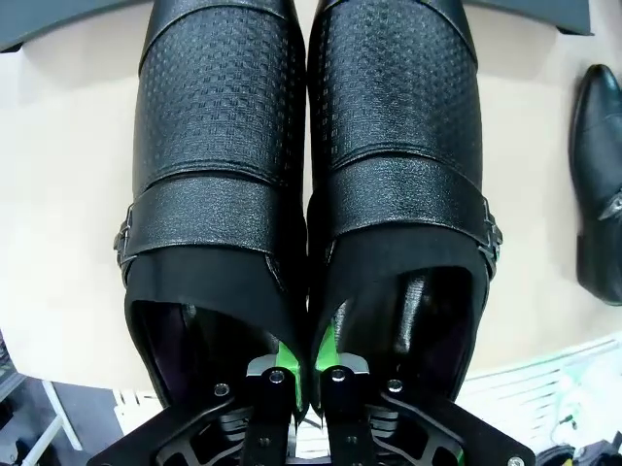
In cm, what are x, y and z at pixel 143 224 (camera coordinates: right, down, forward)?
(-5.3, -0.4, 10.4)

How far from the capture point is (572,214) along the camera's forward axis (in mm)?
324

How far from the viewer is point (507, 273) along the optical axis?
1.089 feet

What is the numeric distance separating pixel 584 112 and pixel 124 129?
0.469 m

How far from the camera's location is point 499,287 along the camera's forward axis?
334mm

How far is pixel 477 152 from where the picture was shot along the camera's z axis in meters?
0.119

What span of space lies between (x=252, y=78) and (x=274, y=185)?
0.039m

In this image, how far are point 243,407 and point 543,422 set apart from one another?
0.772 meters

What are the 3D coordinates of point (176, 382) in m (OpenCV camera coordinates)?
(-0.050, 0.054, 0.119)

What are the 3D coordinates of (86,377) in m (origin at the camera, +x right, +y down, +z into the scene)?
(-0.260, 0.161, 0.328)

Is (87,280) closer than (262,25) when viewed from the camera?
No

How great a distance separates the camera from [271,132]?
0.115 m

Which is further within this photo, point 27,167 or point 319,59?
point 27,167

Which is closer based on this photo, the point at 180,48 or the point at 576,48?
the point at 180,48

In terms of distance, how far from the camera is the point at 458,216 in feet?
0.337

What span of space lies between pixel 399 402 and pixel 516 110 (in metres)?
0.328

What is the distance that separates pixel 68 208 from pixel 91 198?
0.031 meters

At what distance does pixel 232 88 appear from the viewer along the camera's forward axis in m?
0.110

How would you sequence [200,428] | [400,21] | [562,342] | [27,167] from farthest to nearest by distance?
[562,342] → [27,167] → [400,21] → [200,428]

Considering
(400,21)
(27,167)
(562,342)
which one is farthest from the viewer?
(562,342)

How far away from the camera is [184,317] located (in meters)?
0.127

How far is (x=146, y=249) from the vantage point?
0.329ft

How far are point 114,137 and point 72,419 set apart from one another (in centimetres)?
177.9
